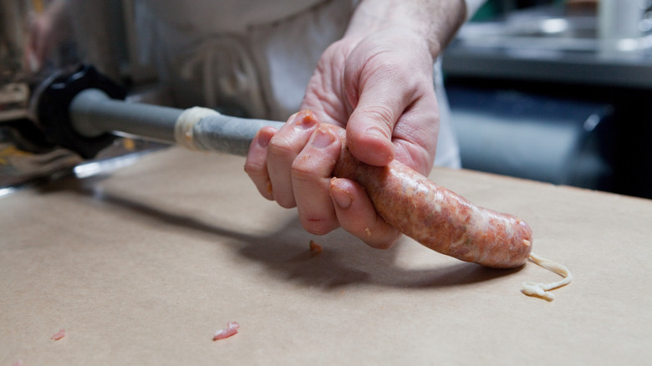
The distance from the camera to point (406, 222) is 20 inches.
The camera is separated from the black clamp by 28 inches.
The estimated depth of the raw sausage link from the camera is 20 inches.
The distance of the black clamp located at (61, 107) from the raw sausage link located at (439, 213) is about 14 inches.
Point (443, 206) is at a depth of 20 inches.
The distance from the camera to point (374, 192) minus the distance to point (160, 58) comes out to -11 inches.
